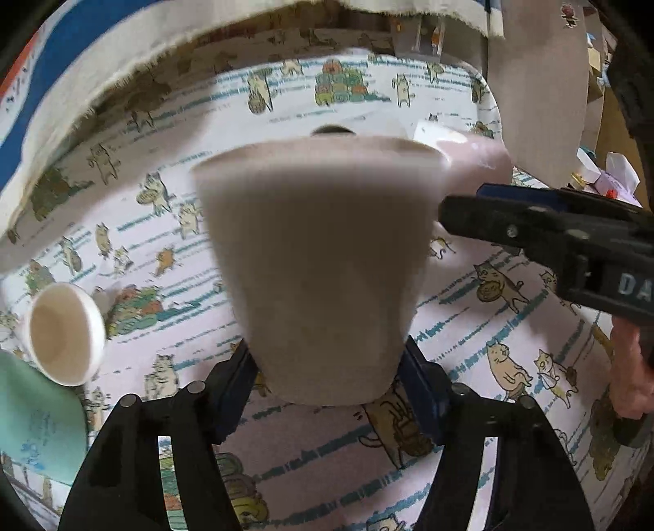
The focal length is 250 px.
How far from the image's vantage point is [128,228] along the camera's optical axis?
229 millimetres

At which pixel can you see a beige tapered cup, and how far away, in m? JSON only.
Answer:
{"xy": [322, 266], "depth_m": 0.055}

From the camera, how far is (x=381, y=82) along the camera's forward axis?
259 mm

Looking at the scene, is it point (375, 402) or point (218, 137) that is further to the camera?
point (218, 137)

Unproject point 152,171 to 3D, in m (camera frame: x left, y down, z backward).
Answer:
(0.194, -0.114, -0.215)

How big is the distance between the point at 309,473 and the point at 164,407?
0.075 metres

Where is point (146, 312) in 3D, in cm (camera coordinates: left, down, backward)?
(15.1, 3.4, -17.0)

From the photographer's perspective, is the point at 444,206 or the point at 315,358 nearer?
the point at 315,358

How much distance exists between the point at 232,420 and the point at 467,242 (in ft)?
0.688

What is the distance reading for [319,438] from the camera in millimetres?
106

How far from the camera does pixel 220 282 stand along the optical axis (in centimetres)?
18.8

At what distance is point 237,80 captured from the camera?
0.655 ft

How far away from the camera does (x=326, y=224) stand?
4.9 cm

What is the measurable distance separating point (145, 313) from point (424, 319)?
21.5 centimetres

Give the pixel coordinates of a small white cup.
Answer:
[61,333]

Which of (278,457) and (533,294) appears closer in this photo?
(278,457)

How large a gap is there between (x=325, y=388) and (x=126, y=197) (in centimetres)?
29.3

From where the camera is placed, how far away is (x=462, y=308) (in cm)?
14.8

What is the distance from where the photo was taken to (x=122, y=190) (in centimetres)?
20.7
